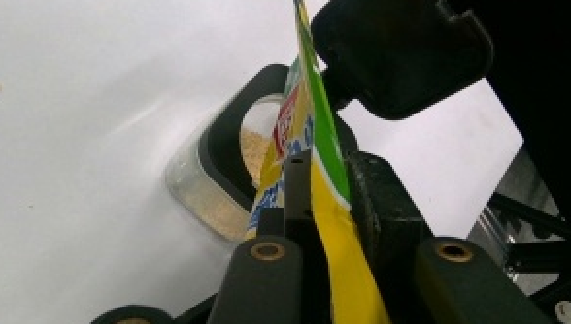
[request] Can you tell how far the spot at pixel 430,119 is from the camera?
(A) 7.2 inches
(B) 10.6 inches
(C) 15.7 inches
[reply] (C)
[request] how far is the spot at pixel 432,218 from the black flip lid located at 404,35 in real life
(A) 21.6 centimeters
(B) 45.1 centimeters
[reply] (A)
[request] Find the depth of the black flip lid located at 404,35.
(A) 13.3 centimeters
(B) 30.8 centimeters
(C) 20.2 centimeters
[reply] (C)
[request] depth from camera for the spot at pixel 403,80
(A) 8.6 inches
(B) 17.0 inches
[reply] (A)
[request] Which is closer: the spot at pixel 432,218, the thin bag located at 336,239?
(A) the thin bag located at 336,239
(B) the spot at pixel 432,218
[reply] (A)
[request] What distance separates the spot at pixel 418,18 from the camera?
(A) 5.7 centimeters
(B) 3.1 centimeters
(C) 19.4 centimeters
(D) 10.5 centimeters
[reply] (C)
